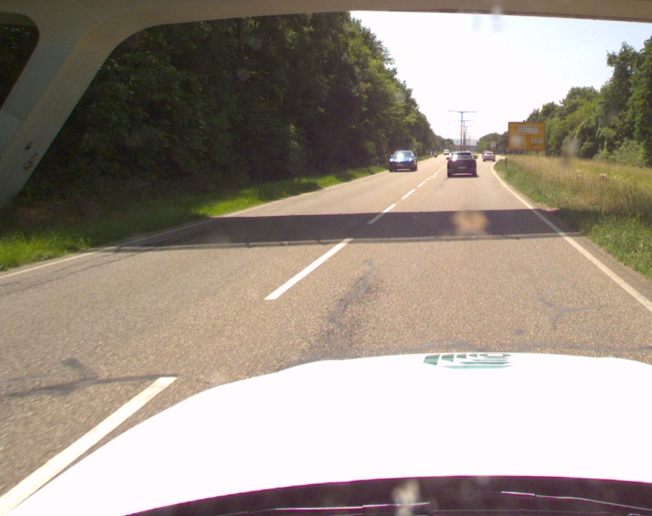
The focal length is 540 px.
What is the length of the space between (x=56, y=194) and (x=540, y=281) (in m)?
15.0

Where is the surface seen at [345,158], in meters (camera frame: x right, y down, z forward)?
(1.97, -9.07, 50.43)

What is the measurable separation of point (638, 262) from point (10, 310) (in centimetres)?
691

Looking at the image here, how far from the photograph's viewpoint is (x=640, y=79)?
139ft

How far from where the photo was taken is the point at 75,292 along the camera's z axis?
22.8 ft

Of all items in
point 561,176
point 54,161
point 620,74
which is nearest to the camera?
point 54,161

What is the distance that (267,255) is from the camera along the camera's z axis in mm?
8492

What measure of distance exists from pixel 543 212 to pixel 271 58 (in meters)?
22.8

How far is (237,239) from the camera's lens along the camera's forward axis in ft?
33.8

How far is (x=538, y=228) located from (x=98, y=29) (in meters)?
11.4

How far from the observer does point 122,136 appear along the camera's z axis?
804 inches

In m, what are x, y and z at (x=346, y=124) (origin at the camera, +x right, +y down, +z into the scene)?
(1.67, -10.32, 42.22)

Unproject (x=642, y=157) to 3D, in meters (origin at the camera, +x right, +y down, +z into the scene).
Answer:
(30.49, -8.95, 46.11)

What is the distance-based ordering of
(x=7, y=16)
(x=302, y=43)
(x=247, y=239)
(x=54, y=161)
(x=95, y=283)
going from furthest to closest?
(x=302, y=43), (x=54, y=161), (x=7, y=16), (x=247, y=239), (x=95, y=283)

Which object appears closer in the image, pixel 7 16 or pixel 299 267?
pixel 299 267

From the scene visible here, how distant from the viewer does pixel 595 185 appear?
664 inches

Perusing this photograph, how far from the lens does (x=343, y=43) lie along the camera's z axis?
41600 mm

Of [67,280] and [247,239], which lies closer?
[67,280]

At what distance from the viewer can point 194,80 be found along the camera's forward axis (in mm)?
22682

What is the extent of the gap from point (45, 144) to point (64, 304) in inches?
427

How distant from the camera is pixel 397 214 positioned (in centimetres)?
1302

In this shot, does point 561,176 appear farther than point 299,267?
Yes

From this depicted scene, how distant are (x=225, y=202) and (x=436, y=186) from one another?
394 inches
